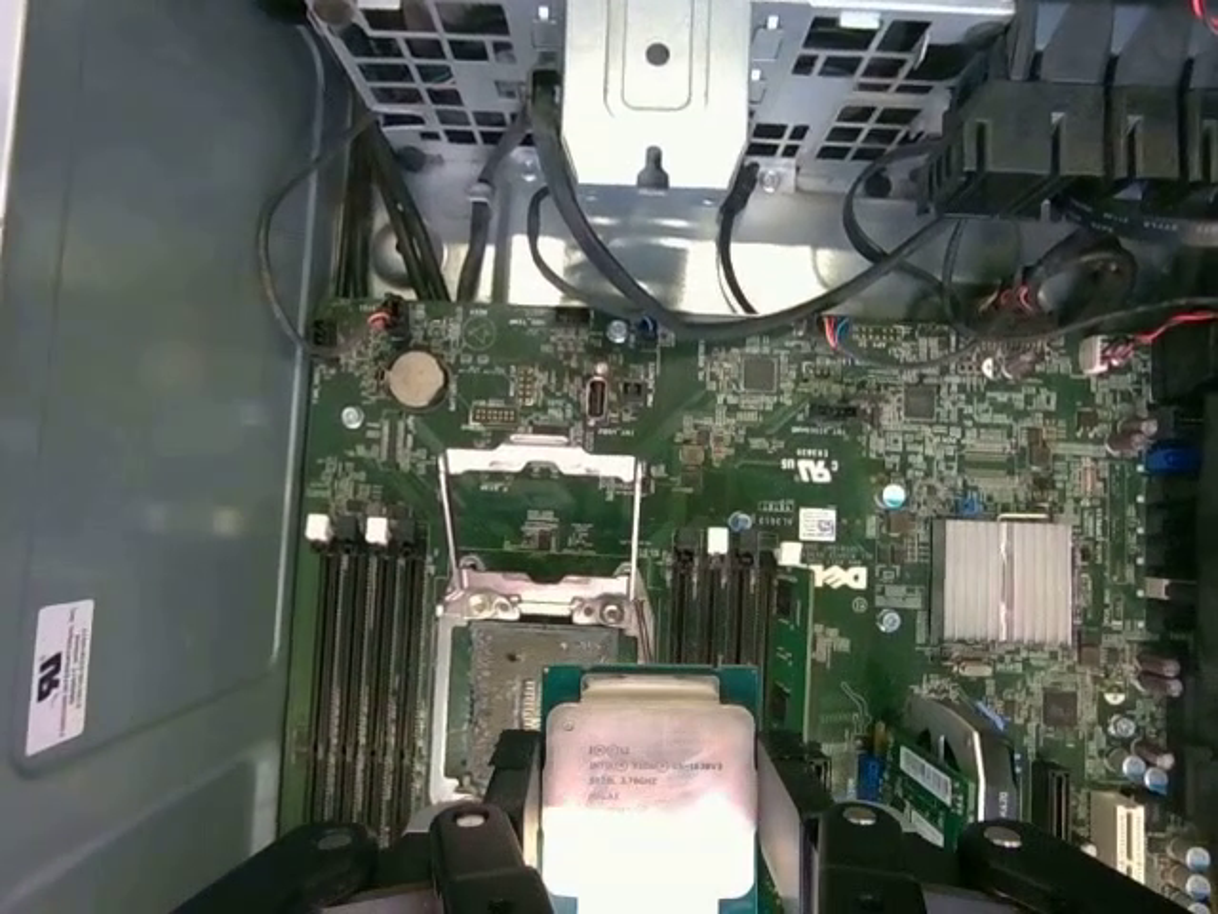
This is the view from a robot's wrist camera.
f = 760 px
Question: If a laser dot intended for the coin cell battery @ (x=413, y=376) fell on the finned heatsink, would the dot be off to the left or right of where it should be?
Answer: Right.

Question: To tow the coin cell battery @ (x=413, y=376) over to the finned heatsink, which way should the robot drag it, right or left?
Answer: Right.

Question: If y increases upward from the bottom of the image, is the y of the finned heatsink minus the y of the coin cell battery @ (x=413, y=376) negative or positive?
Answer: Negative.

